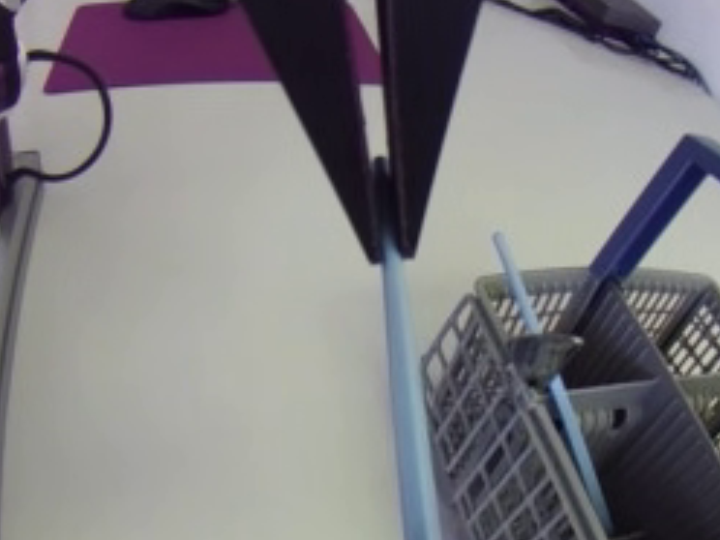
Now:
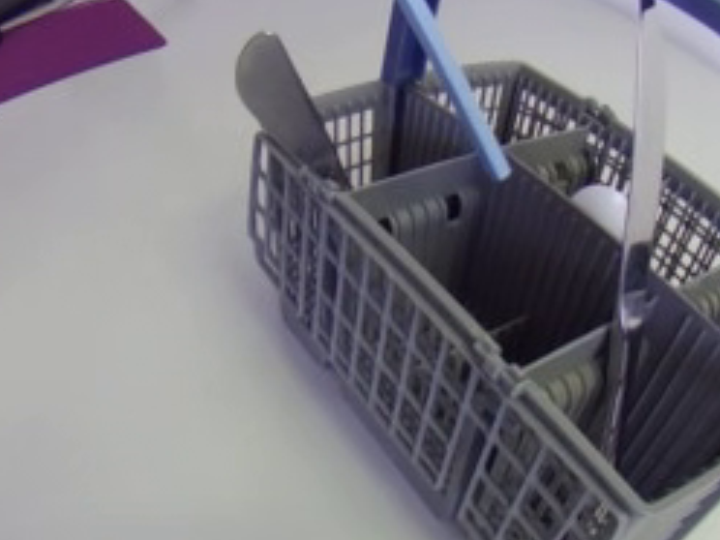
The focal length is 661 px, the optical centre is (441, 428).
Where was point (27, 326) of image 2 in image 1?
[217, 348]
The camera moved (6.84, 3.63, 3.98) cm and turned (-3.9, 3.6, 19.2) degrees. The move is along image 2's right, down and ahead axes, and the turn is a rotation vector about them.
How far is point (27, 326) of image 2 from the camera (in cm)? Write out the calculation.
In image 1: (217, 348)
Lens distortion: too large to triangulate
Depth by eye ≈ 32.0 cm
